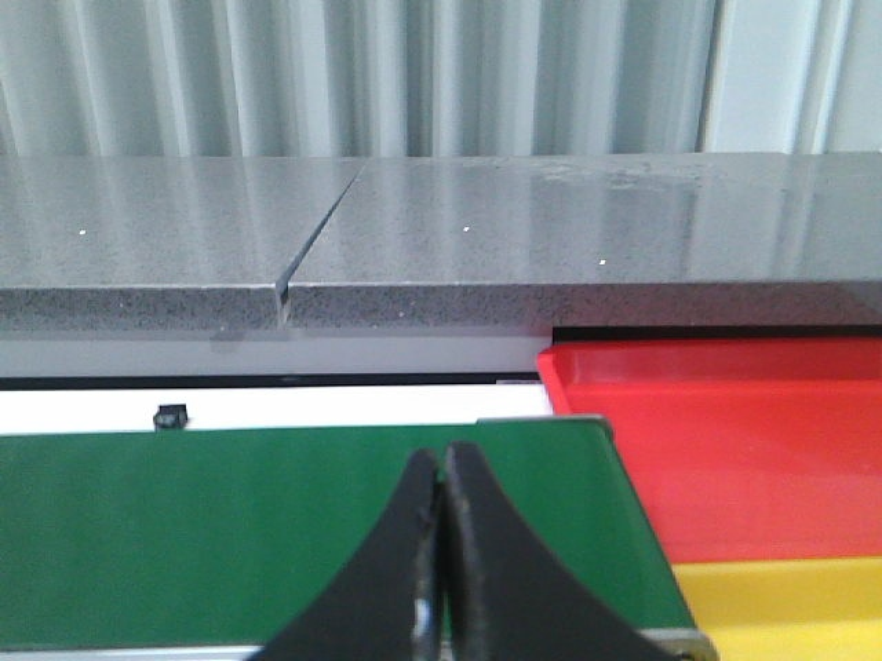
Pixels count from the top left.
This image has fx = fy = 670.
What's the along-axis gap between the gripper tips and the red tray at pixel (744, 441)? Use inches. 12.6
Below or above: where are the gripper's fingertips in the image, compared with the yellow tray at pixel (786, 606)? above
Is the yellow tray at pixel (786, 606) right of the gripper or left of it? right
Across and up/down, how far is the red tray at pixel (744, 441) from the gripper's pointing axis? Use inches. 8.5 to the right, 7.2 down
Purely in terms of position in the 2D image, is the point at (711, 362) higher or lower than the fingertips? higher
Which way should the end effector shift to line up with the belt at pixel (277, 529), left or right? left
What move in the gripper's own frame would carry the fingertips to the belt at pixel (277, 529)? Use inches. 2.9 to the left, 5.0 down, 6.2 forward
